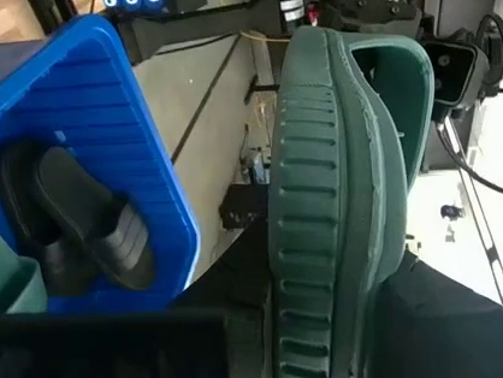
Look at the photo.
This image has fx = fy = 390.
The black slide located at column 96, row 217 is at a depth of 58.2 cm.
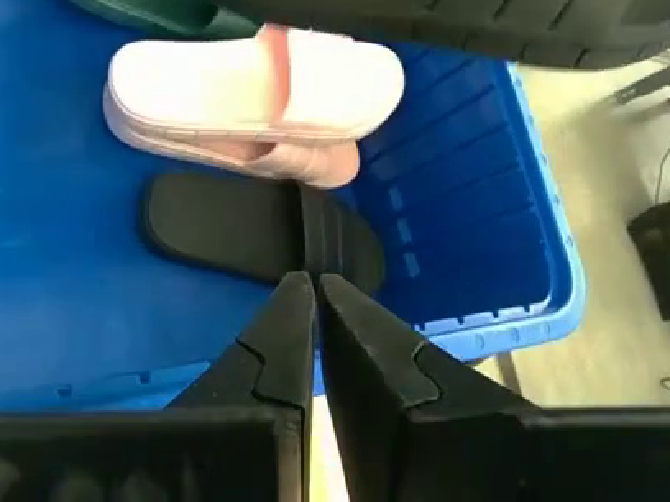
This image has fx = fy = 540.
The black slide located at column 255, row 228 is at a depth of 45.5 cm.
